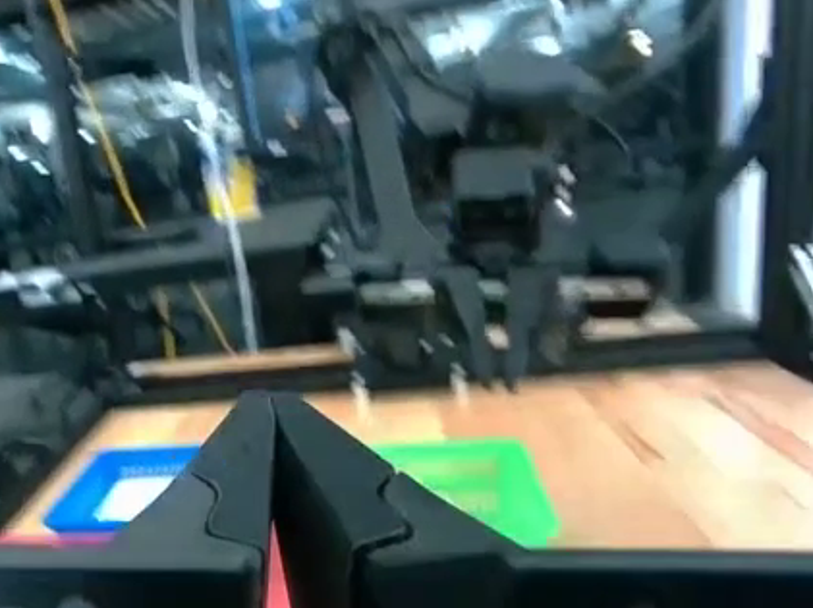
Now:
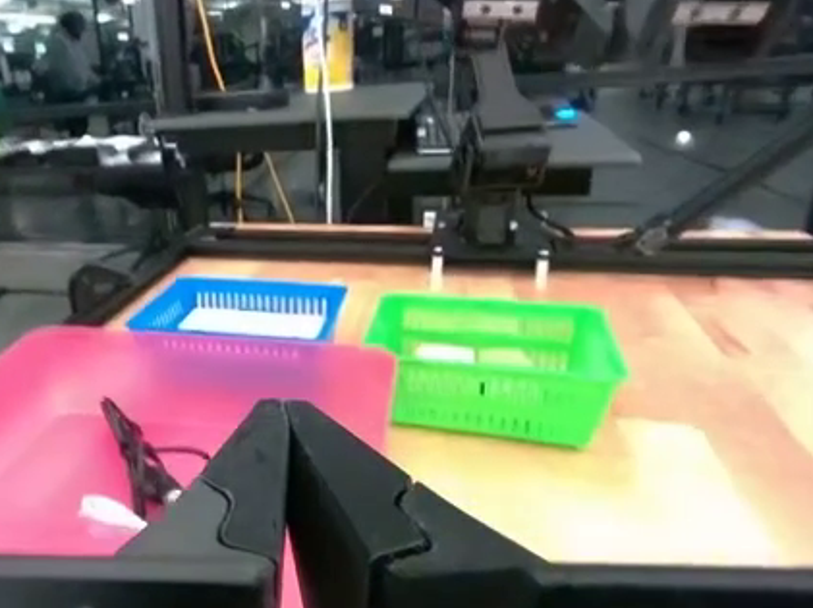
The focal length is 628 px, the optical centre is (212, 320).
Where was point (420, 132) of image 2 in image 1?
[327, 253]
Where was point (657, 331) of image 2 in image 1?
[576, 442]
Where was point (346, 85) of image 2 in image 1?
[252, 211]
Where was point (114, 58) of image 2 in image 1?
[32, 192]
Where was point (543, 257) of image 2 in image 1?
[458, 374]
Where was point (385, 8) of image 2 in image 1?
[276, 148]
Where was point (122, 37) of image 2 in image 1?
[38, 172]
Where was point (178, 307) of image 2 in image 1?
[102, 486]
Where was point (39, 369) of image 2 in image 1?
out of view
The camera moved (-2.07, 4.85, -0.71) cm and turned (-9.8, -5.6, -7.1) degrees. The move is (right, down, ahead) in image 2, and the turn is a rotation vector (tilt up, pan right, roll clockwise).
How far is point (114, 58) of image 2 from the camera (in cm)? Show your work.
Same point in image 1: (32, 192)
Lens distortion: small
With the camera's turn undone = (32, 192) rotated by (9.8, 5.6, 7.1) degrees = (113, 61)
Shift in y = 61 - 58 = 3 px, too small to triangulate
Depth by eye: about 336.7 cm
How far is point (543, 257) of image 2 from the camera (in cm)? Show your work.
Same point in image 1: (458, 374)
Lens distortion: small
With the camera's turn undone = (458, 374) rotated by (9.8, 5.6, 7.1) degrees = (528, 302)
Shift in y = 302 - 257 = 45 px
Pixels from centre = 302 - 320 = -18 px
Depth = (focal length * move down - pixels from centre * move ahead) / shift = (628 * 4.85 - (-18) * (-0.71)) / 45 = (3045.8 - 12.78) / 45 = 3033.02 / 45 = 67.4 cm
